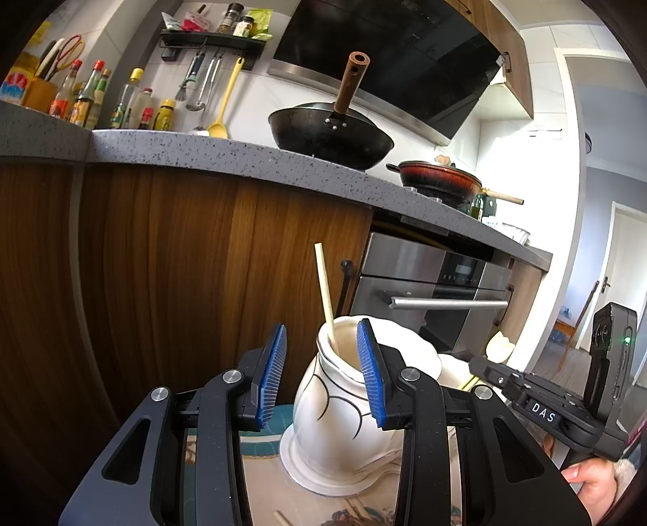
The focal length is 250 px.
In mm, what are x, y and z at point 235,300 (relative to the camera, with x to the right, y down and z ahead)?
(-130, 49, 352)

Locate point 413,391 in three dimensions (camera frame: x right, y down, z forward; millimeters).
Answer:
(30, 41, 71)

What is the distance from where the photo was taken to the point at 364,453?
0.123 m

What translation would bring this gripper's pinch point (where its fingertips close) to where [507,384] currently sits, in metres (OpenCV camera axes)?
(0.146, 0.058, 0.010)

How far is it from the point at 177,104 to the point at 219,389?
907 millimetres

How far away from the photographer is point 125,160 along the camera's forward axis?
0.212 m

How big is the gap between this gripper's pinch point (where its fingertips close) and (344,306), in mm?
298

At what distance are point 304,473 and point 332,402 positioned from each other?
99 mm

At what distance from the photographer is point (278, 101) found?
757 millimetres

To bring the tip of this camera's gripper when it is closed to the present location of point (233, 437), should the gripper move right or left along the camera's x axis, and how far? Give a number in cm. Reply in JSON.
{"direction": "left", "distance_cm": 2.6}

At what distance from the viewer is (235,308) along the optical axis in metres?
0.354

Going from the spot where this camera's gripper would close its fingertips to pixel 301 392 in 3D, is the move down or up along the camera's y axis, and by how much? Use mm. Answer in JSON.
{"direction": "down", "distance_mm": 52}

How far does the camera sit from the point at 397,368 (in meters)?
0.086

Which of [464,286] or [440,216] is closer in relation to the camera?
[440,216]

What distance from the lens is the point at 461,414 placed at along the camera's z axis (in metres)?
0.063

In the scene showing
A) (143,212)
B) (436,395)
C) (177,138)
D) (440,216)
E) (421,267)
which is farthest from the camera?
(421,267)

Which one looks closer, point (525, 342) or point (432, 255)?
point (432, 255)

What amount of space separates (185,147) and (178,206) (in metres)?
0.079

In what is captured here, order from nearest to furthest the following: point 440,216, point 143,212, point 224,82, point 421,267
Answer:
point 143,212 < point 440,216 < point 421,267 < point 224,82

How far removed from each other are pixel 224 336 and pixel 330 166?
0.297 m

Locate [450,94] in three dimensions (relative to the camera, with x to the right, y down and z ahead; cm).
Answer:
(55.8, -76.2, 79.6)

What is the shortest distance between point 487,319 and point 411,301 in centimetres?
43.4

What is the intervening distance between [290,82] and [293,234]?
29.90 inches

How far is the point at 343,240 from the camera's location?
387 mm

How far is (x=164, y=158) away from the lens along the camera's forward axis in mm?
233

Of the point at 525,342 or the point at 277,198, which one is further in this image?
the point at 525,342

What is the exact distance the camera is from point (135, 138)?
8.19 inches
